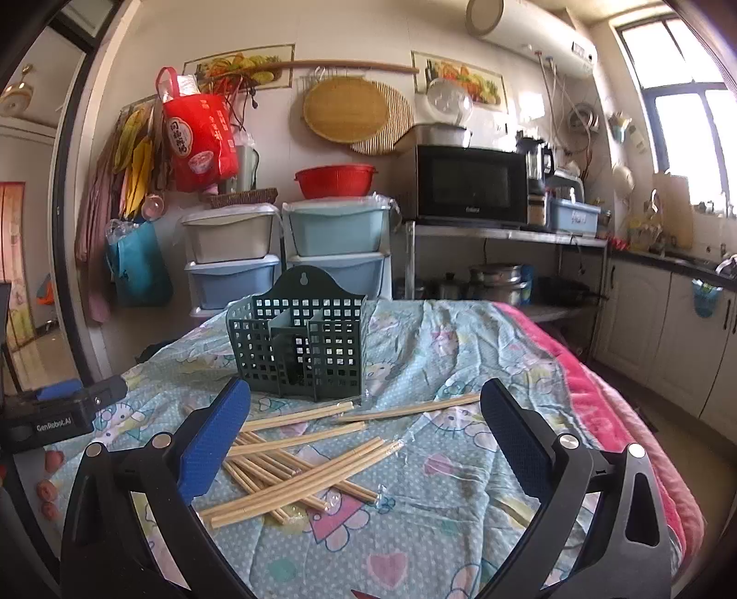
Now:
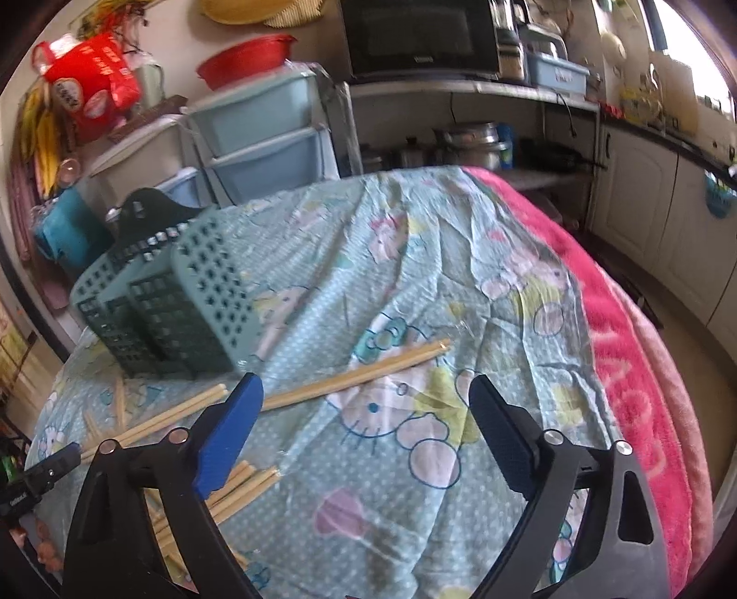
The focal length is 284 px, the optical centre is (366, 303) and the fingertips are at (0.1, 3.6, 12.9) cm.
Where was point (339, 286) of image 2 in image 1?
[419, 365]
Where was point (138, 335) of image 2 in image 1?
[284, 359]
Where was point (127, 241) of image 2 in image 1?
[285, 295]
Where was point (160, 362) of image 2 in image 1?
[288, 385]
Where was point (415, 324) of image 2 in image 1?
[470, 384]
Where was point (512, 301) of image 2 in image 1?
[523, 375]
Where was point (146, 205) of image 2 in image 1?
[309, 277]
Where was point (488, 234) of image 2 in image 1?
[509, 346]
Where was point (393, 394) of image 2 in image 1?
[460, 414]
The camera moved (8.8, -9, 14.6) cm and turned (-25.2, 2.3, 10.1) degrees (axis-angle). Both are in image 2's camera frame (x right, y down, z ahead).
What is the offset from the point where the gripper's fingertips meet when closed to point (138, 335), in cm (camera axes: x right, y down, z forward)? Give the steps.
Same point in image 1: (284, 359)
Lens distortion: too large to triangulate
Depth by eye ~ 18.9 cm
Right of the camera ~ -20.1 cm
Down from the camera ~ 2.8 cm
Offset = (right, down, depth) - fingertips = (-20.1, 2.8, 18.9) - (0.1, 3.6, 12.9) = (-20.2, -0.8, 6.0) cm
If I closed now, would that point be between the fingertips? no
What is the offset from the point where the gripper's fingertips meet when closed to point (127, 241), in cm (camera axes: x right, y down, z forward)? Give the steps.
Same point in image 1: (285, 295)
Lens distortion: too large to triangulate
Depth by eye ~ 20.3 cm
Right of the camera ~ -23.9 cm
Down from the camera ~ -6.2 cm
Offset = (right, down, depth) - fingertips = (-23.9, -6.2, 20.3) - (0.1, 3.6, 12.9) = (-24.0, -9.8, 7.4) cm
If I closed now, would that point be between the fingertips? no
